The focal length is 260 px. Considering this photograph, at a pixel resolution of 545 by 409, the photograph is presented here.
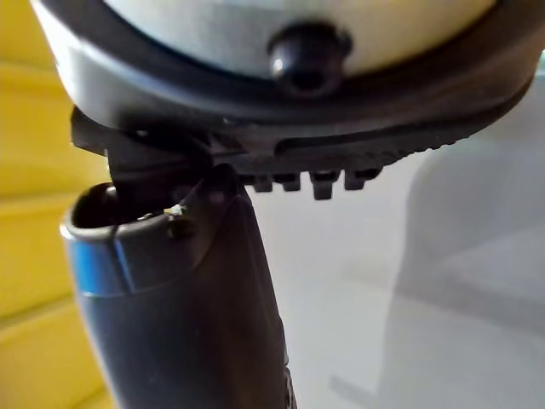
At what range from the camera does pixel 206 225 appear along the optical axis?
6.2cm

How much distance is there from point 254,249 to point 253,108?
3.9cm

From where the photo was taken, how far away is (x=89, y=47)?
50 millimetres

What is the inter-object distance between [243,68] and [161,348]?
66 mm

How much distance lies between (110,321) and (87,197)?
0.104 feet

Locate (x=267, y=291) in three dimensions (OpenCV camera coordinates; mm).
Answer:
(-3, 26, 80)

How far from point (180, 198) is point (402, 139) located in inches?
2.43

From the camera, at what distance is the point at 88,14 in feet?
0.16

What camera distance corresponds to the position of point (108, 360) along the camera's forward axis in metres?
0.06

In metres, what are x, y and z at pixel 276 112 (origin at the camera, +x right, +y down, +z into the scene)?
(0.000, -0.021, 0.056)

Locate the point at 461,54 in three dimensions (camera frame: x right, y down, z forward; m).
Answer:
(0.038, -0.032, 0.052)

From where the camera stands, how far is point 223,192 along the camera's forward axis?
6.7cm

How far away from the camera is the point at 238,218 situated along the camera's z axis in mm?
71

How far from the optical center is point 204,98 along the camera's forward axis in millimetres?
54

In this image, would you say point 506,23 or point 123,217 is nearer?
point 506,23

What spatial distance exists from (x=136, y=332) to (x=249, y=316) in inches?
1.10

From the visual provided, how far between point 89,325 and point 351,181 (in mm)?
92

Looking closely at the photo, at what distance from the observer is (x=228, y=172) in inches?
2.84

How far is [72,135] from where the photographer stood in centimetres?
6.5
